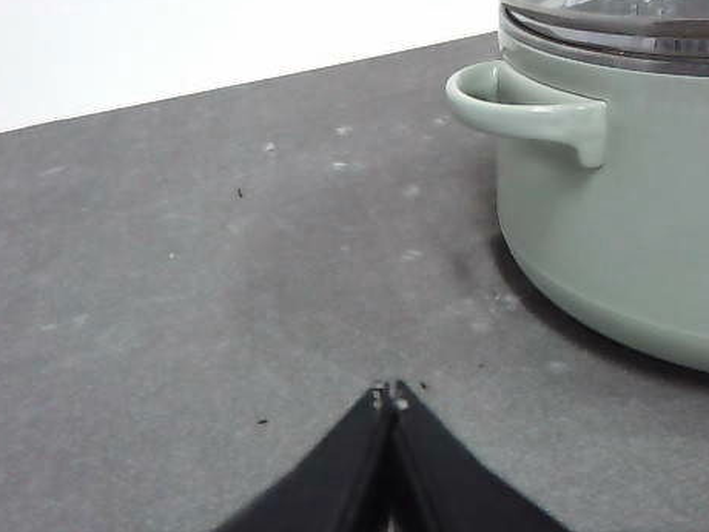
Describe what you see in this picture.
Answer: A pale green pot with a loop handle and a lid sits on a worn grey surface, with the tips of a dark gripper at the bottom of the view.
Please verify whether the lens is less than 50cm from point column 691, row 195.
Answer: yes
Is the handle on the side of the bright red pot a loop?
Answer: The handle is a loop, but the pot is pale green, not bright red.
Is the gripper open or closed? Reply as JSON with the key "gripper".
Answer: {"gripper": "closed"}
